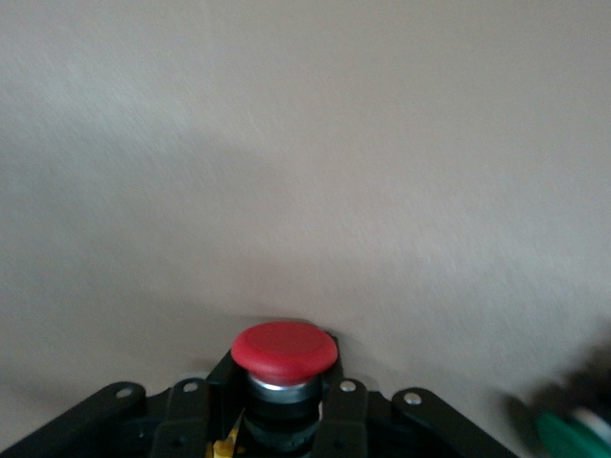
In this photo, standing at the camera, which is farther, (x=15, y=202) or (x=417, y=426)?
(x=15, y=202)

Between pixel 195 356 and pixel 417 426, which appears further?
pixel 195 356

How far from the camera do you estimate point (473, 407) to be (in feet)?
0.506

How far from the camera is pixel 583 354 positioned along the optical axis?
154 mm

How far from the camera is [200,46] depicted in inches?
5.86

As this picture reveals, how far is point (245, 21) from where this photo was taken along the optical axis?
0.149 metres

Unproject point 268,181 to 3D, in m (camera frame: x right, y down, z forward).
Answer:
(-0.015, -0.019, 0.151)

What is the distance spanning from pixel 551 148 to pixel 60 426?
0.193 metres

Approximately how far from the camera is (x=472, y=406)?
0.506 ft

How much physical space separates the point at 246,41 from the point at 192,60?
0.023m

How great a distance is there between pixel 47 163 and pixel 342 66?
125mm

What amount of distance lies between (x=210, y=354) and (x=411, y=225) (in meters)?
0.098

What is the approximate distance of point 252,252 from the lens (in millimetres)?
151

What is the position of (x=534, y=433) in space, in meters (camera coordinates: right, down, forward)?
(0.098, 0.088, 0.156)

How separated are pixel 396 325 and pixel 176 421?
0.093m

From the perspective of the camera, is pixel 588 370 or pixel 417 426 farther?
pixel 588 370

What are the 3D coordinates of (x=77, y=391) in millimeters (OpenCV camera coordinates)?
(-94, 67, 152)

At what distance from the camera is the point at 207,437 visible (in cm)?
8.9

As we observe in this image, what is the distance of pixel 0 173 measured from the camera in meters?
0.149

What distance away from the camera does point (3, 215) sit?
150mm

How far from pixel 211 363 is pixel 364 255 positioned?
77mm
